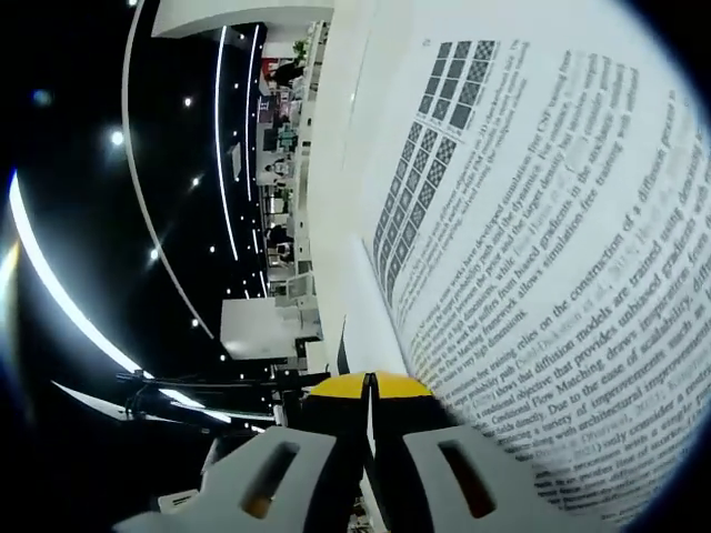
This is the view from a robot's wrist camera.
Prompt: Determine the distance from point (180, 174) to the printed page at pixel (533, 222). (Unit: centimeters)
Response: 440.8 centimeters

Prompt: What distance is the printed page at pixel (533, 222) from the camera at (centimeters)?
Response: 4.3 centimeters

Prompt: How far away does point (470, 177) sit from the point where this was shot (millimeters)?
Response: 61 millimeters

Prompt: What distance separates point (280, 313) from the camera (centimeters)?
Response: 414.9 centimeters

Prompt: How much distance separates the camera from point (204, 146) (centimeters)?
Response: 325.0 centimeters

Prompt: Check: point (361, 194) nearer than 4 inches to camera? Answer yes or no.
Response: no

